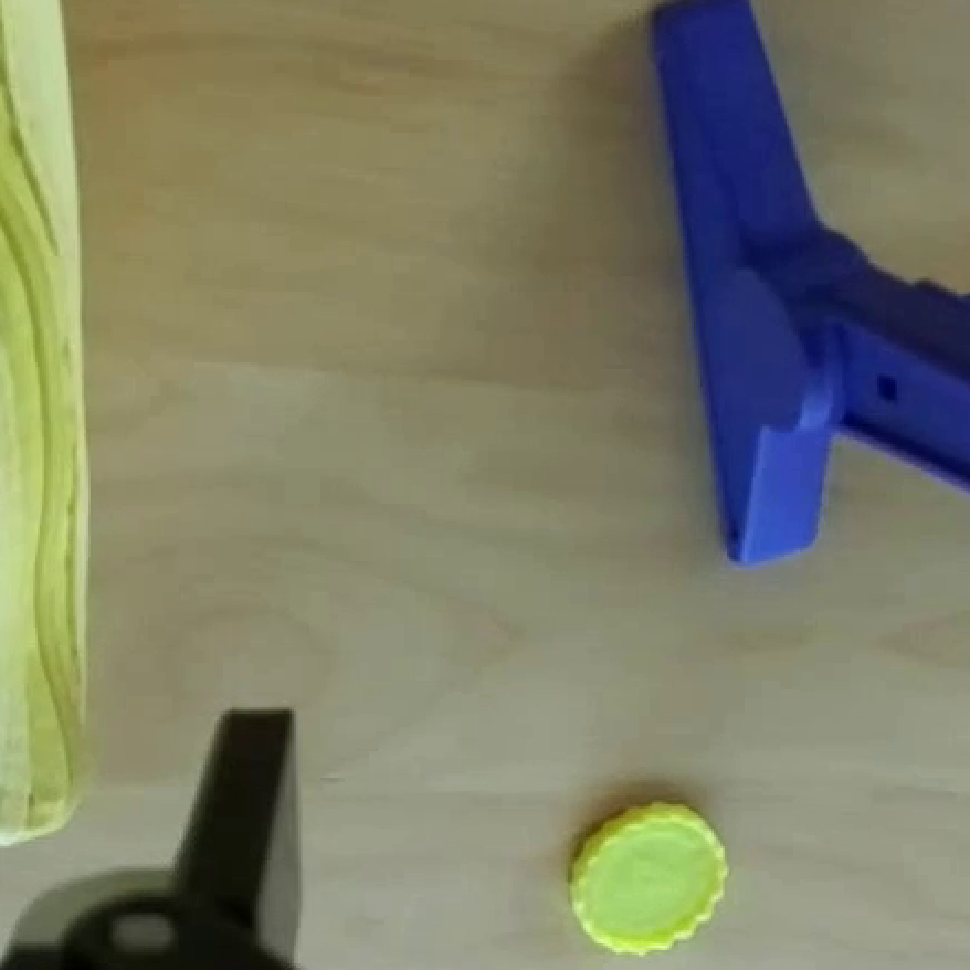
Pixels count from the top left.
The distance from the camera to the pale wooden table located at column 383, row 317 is 264 mm.
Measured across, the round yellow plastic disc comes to 32 mm.
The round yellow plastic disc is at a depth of 317 mm.
